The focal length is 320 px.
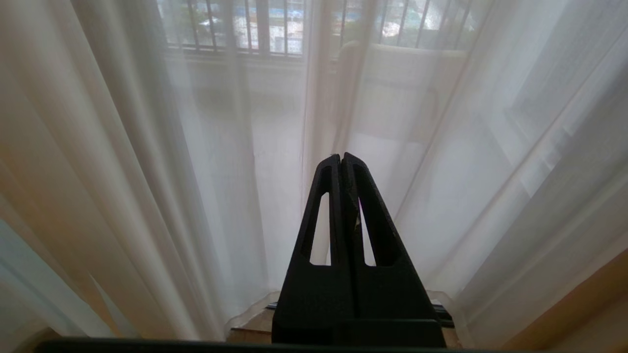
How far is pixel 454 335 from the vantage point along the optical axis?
1202mm

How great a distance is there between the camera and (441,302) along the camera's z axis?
1262mm

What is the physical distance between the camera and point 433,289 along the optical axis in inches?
48.01

